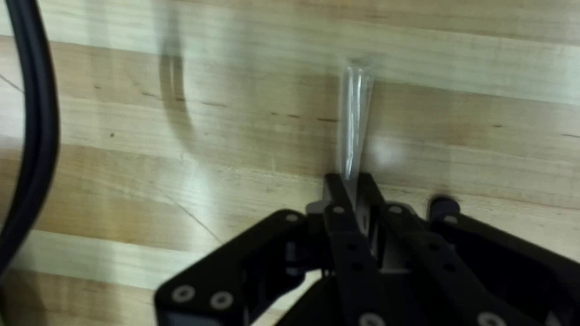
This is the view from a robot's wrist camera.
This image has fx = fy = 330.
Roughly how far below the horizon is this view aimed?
Approx. 78 deg
